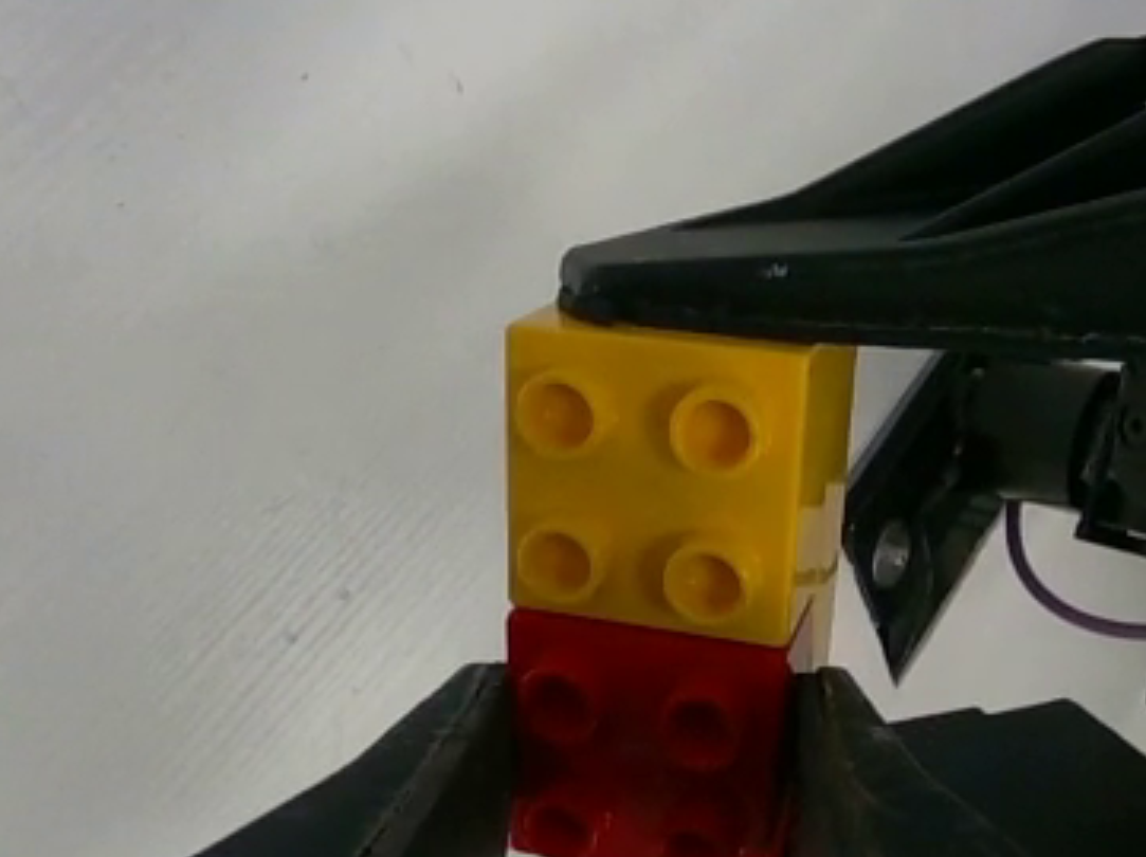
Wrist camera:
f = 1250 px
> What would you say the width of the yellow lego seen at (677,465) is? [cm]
The yellow lego seen at (677,465): about 3.7 cm.
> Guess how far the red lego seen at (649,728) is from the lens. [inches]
Roughly 5.5 in from the viewpoint.
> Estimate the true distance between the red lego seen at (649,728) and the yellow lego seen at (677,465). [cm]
Around 3.1 cm, point to point.
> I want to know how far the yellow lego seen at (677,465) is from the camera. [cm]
It's roughly 12.8 cm from the lens.
